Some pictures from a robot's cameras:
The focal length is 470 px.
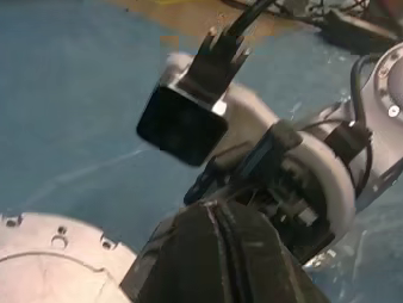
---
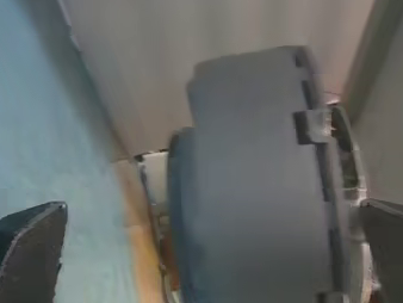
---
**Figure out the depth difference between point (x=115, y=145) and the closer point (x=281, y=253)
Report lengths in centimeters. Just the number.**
75.6

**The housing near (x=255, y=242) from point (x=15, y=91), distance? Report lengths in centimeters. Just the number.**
28.2

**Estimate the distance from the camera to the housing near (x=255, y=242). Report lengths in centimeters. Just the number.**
10.0

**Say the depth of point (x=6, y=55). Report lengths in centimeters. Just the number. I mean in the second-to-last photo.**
40.4

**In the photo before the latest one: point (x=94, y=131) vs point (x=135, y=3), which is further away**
point (x=135, y=3)

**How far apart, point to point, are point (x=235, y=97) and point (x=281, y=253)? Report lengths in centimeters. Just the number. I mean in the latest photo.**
3.8

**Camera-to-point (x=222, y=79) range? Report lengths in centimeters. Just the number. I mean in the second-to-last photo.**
21.7

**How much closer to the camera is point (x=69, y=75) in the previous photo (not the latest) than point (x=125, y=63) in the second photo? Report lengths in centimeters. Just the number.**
38.1

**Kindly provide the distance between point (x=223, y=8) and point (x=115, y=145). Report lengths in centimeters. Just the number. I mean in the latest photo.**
30.8

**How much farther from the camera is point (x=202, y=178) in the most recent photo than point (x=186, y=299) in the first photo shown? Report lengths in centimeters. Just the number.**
3.7

